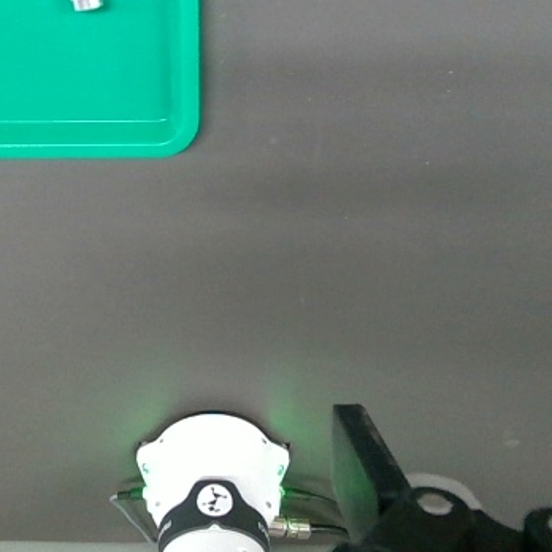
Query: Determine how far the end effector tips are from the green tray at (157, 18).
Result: ~42.4 cm
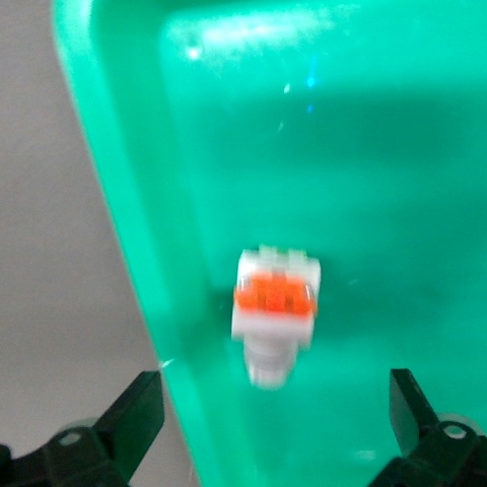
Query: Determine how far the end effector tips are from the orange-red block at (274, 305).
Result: ~3.8 cm
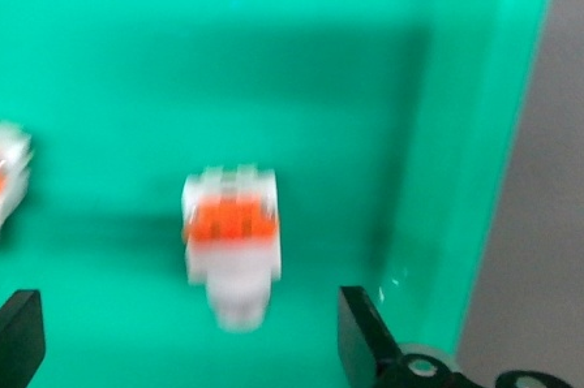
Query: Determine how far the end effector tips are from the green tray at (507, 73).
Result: ~13.5 cm
